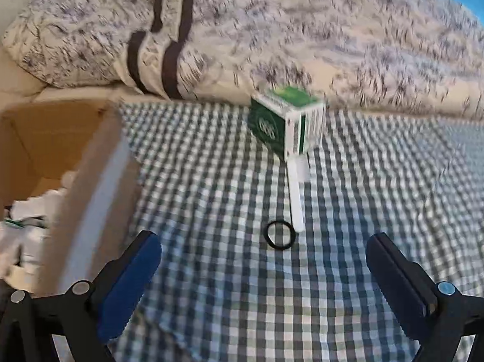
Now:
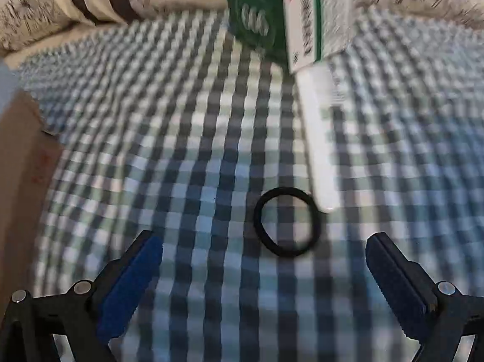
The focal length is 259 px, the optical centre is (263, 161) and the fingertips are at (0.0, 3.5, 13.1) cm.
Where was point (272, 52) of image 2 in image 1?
[275, 147]
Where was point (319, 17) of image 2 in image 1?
[303, 132]
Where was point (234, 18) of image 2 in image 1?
[253, 122]
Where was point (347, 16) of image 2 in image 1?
[320, 126]
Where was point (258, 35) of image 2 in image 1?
[268, 136]
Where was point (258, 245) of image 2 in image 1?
[266, 244]
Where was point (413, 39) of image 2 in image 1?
[364, 135]
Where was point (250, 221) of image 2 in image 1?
[262, 234]
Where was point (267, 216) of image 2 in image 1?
[270, 232]
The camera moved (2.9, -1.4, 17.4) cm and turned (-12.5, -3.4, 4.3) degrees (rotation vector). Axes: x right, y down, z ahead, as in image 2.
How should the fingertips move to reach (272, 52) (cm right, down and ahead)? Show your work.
In image 1: (275, 147)
Lens distortion: too large to triangulate
Depth ≈ 20.8 cm
Right of the camera ≈ 0.8 cm
Down from the camera ≈ -9.3 cm
From the fingertips = (right, down, depth) − fingertips = (0.8, -9.3, 20.8) − (0.0, 3.5, 13.1) = (0.8, -12.8, 7.7) cm
Is that point where the fingertips would close? no
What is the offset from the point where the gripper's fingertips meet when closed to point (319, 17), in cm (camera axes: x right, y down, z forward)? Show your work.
In image 1: (303, 132)
Lens distortion: too large to triangulate
Depth ≈ 17.9 cm
Right of the camera ≈ 4.4 cm
Down from the camera ≈ -11.4 cm
From the fingertips = (right, down, depth) − fingertips = (4.4, -11.4, 17.9) − (0.0, 3.5, 13.1) = (4.4, -14.9, 4.8) cm
Is that point where the fingertips would close? no
